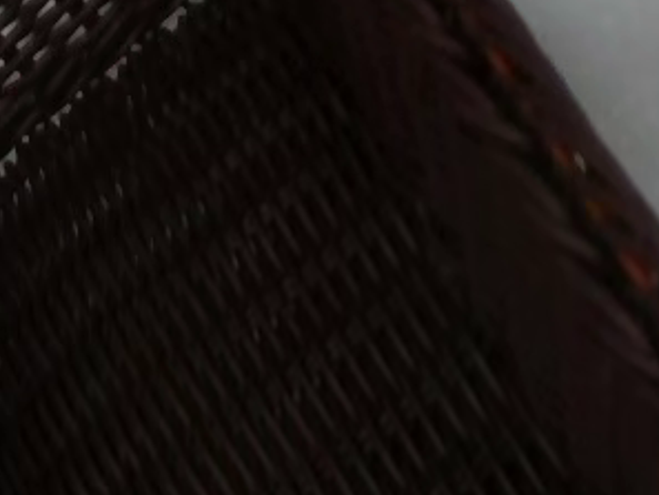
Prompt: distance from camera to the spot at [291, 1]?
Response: 359 millimeters.

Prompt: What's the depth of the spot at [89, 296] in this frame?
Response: 368 millimeters.

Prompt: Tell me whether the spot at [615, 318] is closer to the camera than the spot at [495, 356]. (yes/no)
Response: Yes.

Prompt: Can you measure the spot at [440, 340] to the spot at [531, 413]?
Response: 29 millimeters.

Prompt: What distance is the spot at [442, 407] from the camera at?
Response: 302 millimeters.

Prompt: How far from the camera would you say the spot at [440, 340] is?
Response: 307 millimeters.

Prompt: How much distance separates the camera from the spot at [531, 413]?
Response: 289 millimeters.

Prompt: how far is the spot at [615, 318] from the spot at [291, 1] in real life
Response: 183 millimeters.

